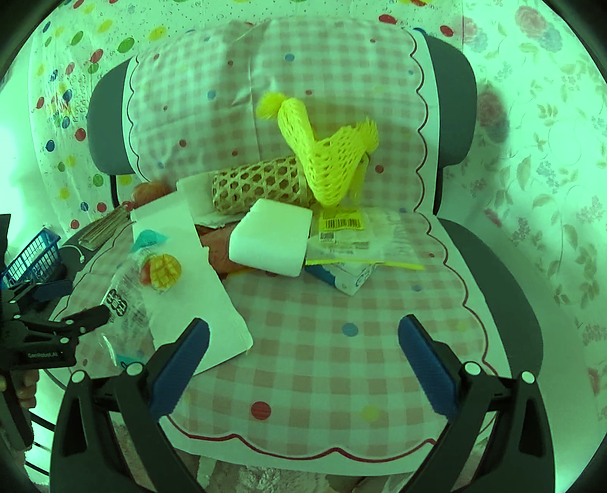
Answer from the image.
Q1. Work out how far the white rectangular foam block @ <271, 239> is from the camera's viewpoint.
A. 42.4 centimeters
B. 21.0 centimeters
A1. B

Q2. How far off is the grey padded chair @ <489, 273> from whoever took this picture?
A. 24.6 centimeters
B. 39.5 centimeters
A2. A

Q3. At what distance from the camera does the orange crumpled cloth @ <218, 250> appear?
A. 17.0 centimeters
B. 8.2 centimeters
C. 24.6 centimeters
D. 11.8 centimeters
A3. C

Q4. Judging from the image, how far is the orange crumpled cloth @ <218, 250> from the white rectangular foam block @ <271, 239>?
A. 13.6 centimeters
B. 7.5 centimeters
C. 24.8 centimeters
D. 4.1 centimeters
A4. B

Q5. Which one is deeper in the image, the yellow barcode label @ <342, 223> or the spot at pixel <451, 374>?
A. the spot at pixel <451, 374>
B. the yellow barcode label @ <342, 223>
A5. B

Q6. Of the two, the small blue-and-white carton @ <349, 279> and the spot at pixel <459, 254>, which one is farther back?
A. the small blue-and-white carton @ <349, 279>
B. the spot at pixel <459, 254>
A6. B

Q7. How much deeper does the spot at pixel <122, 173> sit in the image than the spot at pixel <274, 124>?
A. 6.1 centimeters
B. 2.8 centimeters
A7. A

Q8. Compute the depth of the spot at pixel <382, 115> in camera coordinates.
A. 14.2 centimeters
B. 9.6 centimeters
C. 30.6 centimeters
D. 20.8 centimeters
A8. C

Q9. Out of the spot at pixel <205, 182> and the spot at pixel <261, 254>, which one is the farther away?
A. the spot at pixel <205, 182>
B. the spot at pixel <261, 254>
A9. A

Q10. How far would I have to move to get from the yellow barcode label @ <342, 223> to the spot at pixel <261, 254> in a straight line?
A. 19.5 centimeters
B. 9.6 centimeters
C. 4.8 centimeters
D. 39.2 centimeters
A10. B

